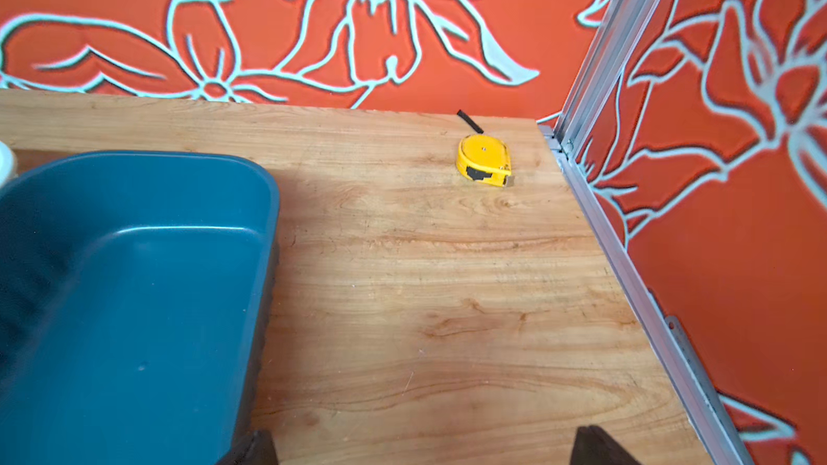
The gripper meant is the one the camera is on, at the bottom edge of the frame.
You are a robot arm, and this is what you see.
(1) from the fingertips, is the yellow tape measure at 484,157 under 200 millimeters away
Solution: No
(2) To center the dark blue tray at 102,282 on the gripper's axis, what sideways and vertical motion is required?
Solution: Aligning the claw with the dark blue tray at 102,282 in the gripper's own frame takes 231 millimeters to the left and 45 millimeters down.
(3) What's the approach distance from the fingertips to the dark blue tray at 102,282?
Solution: The along-axis distance from the fingertips to the dark blue tray at 102,282 works out to 149 millimeters.
